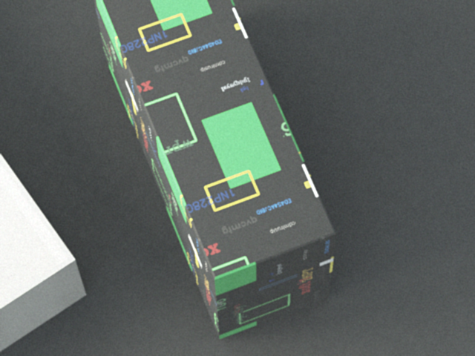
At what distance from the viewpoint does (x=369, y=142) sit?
34.72 inches

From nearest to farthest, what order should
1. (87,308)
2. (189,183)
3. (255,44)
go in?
1. (189,183)
2. (87,308)
3. (255,44)

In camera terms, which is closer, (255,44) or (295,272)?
(295,272)

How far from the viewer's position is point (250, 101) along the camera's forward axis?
30.96 inches

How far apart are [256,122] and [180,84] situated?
42mm

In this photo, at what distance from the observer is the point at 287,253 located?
2.491ft

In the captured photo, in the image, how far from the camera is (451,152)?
2.884 ft

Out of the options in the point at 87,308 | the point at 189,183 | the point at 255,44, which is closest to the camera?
the point at 189,183

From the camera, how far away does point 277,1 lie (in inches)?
36.03

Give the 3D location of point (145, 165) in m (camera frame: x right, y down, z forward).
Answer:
(-0.049, -0.007, 0.879)

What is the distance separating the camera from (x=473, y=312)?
0.845m

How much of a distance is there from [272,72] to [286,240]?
0.164 metres

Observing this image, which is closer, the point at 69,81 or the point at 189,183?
the point at 189,183

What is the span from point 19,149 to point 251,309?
0.163 meters

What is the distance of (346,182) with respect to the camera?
873mm

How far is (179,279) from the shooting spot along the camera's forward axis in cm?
85.4

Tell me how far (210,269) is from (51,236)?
0.095 meters

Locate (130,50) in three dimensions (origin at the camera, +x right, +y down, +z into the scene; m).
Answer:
(-0.052, -0.062, 0.798)

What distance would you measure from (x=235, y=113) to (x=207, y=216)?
5.5cm

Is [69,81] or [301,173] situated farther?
[69,81]

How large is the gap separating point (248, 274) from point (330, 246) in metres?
0.042

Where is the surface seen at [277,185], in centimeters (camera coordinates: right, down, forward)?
(1.9, 0.4, 77.0)

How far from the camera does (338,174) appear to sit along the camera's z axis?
87.5 cm
